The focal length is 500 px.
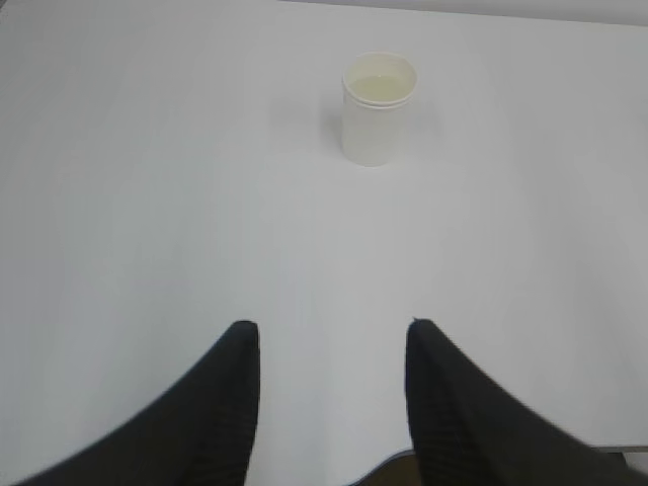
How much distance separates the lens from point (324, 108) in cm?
55.0

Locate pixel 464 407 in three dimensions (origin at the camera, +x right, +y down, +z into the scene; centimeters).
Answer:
(2.2, 2.9, 8.0)

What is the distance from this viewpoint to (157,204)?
0.454 meters

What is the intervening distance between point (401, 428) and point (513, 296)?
0.493ft

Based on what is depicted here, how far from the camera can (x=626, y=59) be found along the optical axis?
0.648 m

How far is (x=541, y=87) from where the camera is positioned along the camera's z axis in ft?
1.965

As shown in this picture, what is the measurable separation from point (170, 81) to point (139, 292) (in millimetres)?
269

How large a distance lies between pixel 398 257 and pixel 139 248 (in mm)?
222

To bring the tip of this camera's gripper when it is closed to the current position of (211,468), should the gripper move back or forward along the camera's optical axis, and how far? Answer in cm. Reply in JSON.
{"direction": "back", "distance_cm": 4.3}

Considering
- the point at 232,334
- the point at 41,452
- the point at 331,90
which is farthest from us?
the point at 331,90

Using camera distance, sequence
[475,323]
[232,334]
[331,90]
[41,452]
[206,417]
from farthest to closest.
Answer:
[331,90] → [475,323] → [41,452] → [232,334] → [206,417]

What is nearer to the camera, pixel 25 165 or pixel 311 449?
pixel 311 449

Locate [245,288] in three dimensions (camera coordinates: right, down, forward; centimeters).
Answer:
(-6.4, 5.1, 40.8)

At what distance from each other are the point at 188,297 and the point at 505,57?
0.491 meters

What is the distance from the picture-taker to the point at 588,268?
1.445ft

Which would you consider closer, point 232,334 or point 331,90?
point 232,334

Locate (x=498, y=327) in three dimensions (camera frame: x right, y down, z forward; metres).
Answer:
(0.140, 0.081, 0.401)

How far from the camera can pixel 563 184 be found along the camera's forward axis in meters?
0.502

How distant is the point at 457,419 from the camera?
8.1cm

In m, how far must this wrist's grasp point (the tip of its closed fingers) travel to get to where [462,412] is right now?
0.046

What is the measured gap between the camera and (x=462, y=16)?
0.685 m

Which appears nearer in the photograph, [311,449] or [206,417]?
[206,417]

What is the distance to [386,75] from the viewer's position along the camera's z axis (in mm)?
485

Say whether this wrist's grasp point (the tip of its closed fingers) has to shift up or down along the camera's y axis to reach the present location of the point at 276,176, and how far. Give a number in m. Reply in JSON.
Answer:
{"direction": "up", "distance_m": 0.080}

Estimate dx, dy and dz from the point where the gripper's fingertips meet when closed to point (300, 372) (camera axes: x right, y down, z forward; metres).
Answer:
(-0.020, 0.076, 0.249)

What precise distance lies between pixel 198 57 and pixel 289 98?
128 mm

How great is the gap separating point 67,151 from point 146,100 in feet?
0.327
